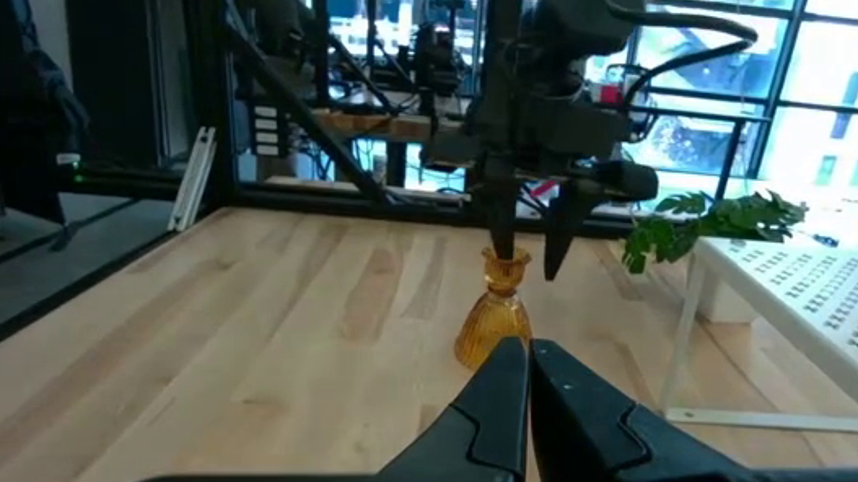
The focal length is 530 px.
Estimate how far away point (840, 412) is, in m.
0.42
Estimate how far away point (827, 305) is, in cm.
25.7
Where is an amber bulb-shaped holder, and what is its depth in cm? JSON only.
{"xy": [499, 319], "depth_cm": 42.8}
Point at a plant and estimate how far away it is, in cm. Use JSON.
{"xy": [756, 215], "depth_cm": 49.0}
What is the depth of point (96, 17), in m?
2.88
